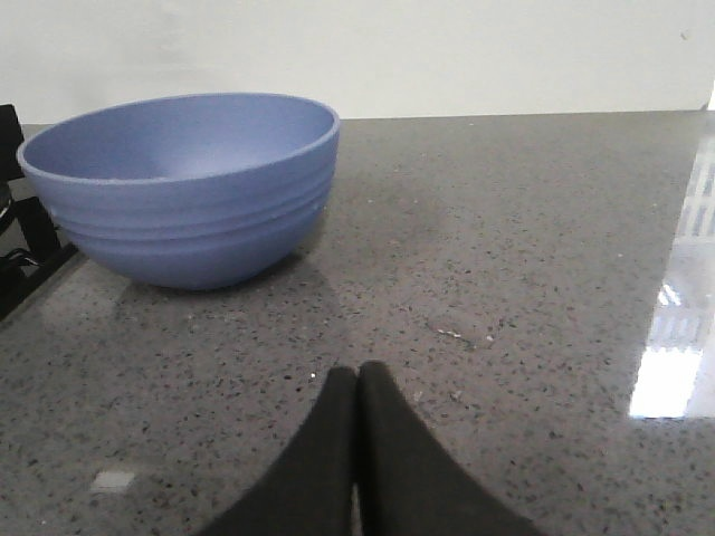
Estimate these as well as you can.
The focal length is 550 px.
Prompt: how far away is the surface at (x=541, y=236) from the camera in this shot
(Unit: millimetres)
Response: about 317 millimetres

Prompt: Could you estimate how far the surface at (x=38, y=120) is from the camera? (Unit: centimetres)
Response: about 57.9 centimetres

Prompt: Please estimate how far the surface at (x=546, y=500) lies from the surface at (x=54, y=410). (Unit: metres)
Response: about 0.178 metres

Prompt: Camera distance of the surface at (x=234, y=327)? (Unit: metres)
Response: about 0.250 metres

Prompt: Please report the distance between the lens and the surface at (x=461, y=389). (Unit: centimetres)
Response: about 20.9 centimetres

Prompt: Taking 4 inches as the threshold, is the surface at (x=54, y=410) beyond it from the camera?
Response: yes

